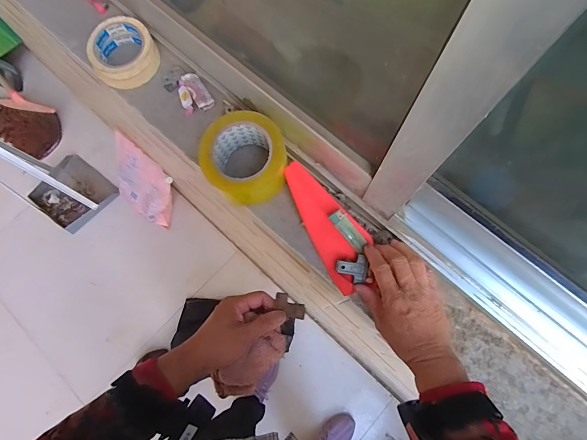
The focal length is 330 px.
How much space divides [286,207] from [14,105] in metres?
1.768

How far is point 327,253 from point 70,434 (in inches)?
13.07

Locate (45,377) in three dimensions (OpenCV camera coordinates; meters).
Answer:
(-1.257, 0.800, 1.614)

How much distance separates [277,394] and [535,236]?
1.040m

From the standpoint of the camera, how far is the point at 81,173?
4.957 feet

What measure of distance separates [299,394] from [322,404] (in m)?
0.091

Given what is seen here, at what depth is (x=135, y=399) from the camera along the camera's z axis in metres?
0.322

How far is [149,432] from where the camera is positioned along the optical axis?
0.339m

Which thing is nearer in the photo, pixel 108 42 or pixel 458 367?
pixel 458 367

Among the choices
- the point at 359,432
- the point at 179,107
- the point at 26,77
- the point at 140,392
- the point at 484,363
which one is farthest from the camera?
the point at 26,77

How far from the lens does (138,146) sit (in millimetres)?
1167

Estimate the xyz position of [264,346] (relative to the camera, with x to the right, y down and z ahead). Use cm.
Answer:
(-3.6, 15.6, 40.0)

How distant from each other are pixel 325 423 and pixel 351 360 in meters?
0.237

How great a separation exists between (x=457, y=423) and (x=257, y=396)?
0.952 metres

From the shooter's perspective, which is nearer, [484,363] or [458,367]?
[458,367]

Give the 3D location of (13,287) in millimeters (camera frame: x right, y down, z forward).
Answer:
(-1358, 330, 1555)

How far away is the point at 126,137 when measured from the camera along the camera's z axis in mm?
1179

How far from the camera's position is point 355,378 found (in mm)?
1229

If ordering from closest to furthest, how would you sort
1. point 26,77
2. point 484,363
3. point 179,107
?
point 484,363 < point 179,107 < point 26,77

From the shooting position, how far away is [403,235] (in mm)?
437

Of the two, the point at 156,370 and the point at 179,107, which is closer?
the point at 156,370

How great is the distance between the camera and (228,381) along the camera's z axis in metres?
0.389

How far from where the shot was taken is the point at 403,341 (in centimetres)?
36.8
